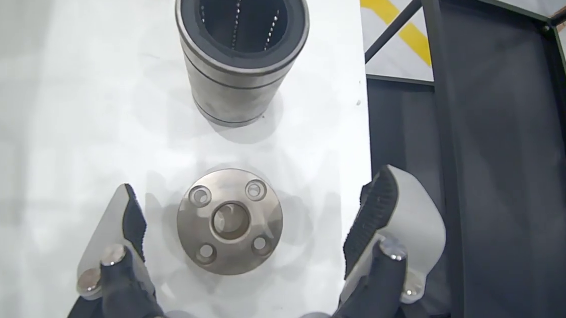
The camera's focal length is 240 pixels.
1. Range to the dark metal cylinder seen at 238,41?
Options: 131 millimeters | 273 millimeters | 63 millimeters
131 millimeters
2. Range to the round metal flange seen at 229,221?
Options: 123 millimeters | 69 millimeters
123 millimeters
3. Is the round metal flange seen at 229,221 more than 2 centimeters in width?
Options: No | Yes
Yes
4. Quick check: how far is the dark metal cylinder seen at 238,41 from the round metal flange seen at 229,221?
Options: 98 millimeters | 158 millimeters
98 millimeters
